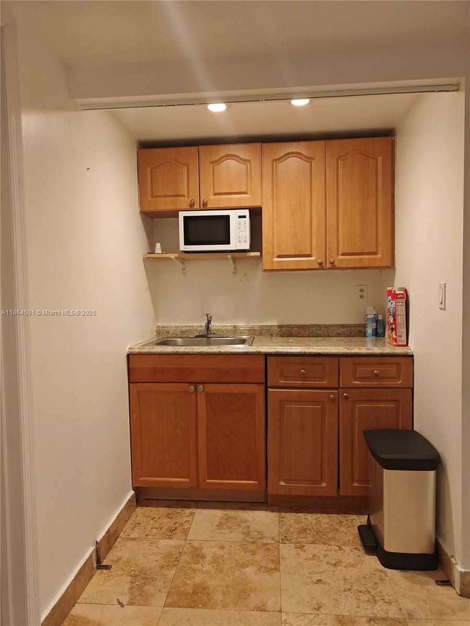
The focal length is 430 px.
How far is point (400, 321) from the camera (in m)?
2.370
